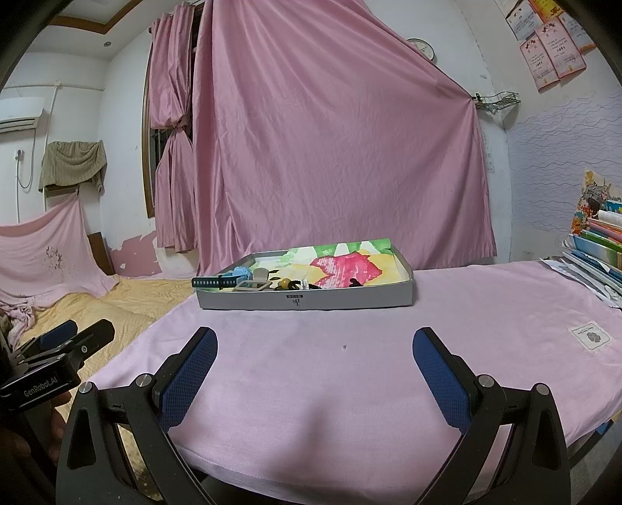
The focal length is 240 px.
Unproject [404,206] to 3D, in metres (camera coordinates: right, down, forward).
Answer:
(0.445, -0.269, 1.076)

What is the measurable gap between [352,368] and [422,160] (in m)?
1.116

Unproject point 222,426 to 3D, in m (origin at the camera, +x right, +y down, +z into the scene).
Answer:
(-0.073, 0.132, 0.148)

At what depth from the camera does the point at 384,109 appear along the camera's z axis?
979 mm

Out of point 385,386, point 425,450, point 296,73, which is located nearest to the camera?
point 425,450

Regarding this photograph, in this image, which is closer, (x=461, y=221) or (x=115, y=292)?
(x=461, y=221)

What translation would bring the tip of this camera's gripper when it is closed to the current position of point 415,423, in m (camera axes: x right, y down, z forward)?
(0.074, 0.082, 0.004)

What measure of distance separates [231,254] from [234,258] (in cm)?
3.3

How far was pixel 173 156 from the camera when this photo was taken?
1.375m

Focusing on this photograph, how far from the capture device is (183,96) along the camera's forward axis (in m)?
1.199

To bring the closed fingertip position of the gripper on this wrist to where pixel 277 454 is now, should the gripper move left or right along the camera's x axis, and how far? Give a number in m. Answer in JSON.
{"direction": "left", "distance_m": 0.026}

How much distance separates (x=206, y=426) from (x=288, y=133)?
4.031 feet

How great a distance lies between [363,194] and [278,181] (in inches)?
16.56

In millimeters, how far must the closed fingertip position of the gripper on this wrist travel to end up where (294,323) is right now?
181

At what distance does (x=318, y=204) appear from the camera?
1139mm

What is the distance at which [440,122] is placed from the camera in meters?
0.933

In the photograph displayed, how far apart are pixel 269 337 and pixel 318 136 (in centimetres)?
107.5

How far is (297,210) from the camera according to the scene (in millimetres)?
1152

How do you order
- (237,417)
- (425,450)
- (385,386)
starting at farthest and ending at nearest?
1. (385,386)
2. (237,417)
3. (425,450)

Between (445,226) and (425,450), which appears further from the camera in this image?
(445,226)

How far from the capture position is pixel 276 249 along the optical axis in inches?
45.17

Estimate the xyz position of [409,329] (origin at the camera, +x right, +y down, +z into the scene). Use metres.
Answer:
(0.113, 0.079, 0.254)

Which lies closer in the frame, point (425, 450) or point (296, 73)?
point (425, 450)

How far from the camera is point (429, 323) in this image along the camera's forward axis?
259 mm

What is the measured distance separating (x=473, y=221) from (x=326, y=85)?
41.07 inches

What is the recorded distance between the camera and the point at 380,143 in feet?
3.383

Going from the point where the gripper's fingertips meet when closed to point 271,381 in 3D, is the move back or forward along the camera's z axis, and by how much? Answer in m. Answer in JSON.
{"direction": "forward", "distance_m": 0.075}
